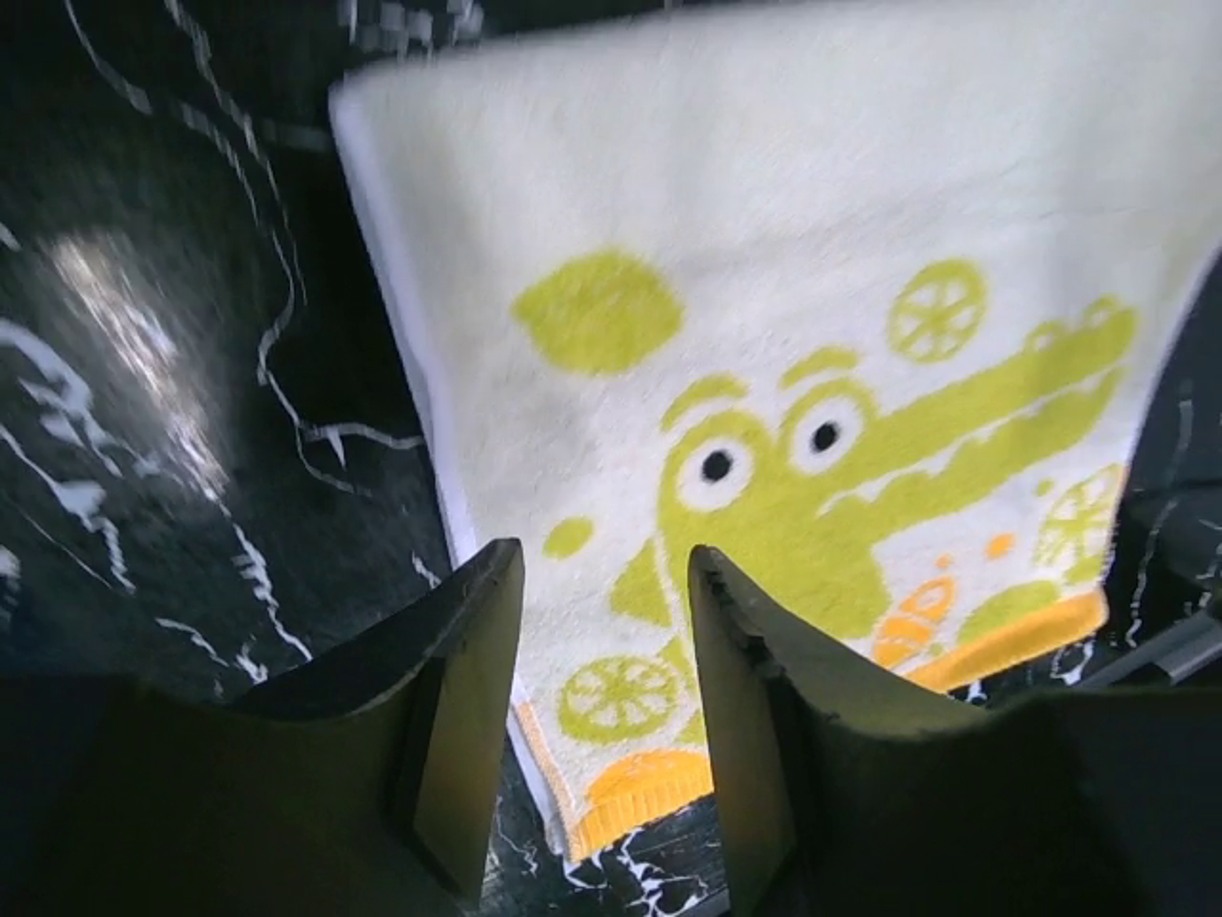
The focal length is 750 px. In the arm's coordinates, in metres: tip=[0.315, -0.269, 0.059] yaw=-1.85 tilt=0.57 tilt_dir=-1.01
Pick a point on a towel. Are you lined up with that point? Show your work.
Towel: at (812, 287)
Going straight down, the gripper lands at: (539, 473)
Gap right in the picture ≈ 0.072 m
Gap up in the picture ≈ 0.042 m
Picture right, in the arm's axes = (cos(yaw), sin(yaw)) = (cos(-1.85), sin(-1.85)) = (-0.276, -0.961)
Picture up, in the arm's axes = (-sin(yaw), cos(yaw)) = (0.961, -0.276)
Move = gap right × picture right + gap up × picture up = 0.072 × (-0.276, -0.961) + 0.042 × (0.961, -0.276) = (0.020, -0.081) m
New position = tip + move = (0.315, -0.269) + (0.020, -0.081) = (0.335, -0.350) m
Length of the move = √(0.020² + (-0.081)²) = 0.083 m
Lined up (within 0.02 m)? 0.083 ≥ 0.02, so no
